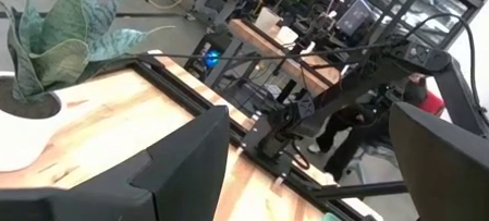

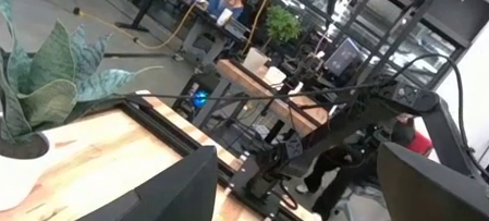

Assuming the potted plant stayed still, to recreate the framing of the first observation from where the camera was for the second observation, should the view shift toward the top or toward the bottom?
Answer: toward the bottom
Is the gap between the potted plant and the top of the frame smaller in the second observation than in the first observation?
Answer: no
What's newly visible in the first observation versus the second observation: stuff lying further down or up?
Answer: down
